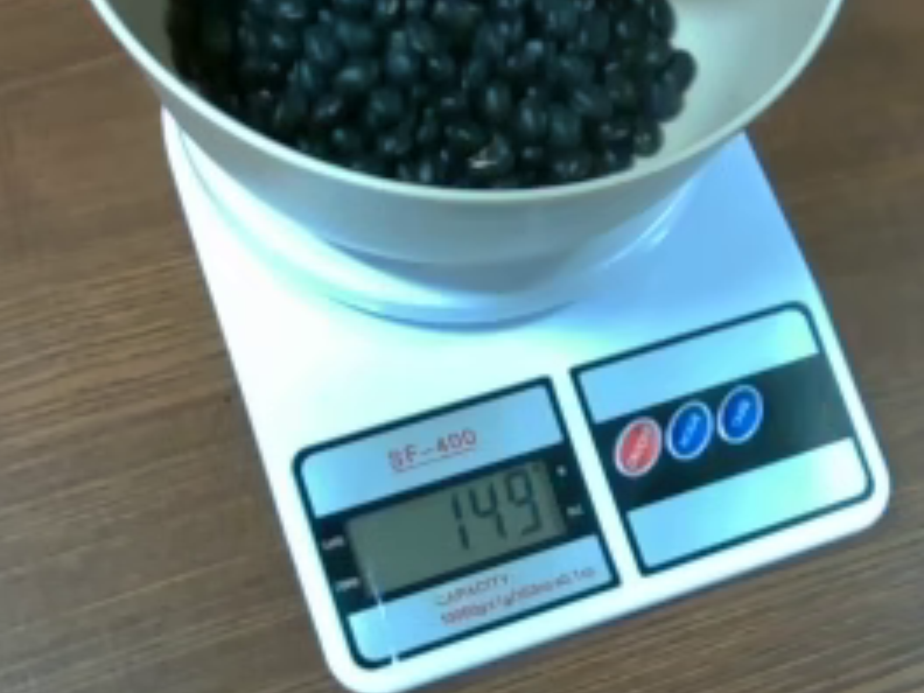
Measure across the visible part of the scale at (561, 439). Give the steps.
Physical size ~ 15.1 cm
Edges: (252, 415), (793, 235)
Apparent size = sqrt((793 - 252)**2 + (415 - 235)**2) = 570 px
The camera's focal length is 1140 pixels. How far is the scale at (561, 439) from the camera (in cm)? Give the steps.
Depth = focal length * physical size / apparent size = 1140 * 15.1 / 570 = 30.2 cm
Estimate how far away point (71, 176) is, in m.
0.314
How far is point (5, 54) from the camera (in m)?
0.323
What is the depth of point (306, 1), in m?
0.264
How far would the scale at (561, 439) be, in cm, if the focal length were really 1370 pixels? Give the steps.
Depth = focal length * physical size / apparent size = 1370 * 15.1 / 570 = 36.3 cm
